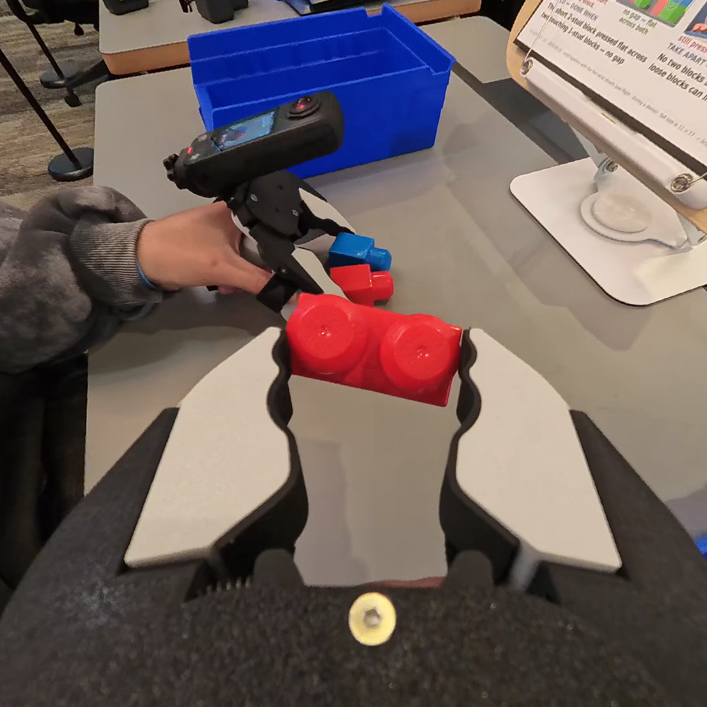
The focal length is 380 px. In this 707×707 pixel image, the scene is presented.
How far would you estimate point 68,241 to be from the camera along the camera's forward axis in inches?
12.75

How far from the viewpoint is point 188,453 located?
8.0 cm

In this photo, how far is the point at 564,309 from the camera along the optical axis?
0.352 metres

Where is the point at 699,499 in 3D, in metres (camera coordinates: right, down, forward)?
(0.249, 0.105, 0.250)

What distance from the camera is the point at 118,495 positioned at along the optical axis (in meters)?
0.072

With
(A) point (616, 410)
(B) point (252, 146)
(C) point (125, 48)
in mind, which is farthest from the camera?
(C) point (125, 48)

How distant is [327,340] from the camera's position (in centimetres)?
12.2

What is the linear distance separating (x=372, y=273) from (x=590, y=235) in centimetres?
25.1

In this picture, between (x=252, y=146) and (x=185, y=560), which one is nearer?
(x=185, y=560)

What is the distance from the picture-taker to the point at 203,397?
0.096 m

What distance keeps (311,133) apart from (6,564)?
1.318ft

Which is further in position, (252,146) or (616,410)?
(616,410)

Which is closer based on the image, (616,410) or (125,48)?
(616,410)

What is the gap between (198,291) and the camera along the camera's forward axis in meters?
0.401

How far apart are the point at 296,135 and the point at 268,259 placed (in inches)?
3.48

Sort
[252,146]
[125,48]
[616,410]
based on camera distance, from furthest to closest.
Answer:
[125,48] > [616,410] > [252,146]

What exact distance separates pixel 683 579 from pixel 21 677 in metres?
0.092

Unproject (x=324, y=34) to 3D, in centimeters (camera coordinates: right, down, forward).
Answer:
(-3.8, -45.3, 54.6)

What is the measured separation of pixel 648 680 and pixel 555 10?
47.8cm

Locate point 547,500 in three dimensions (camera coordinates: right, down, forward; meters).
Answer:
(0.036, 0.027, 0.066)

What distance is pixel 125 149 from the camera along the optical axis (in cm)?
56.0

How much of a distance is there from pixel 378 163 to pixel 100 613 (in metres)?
0.541

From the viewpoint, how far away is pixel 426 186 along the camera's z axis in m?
0.472
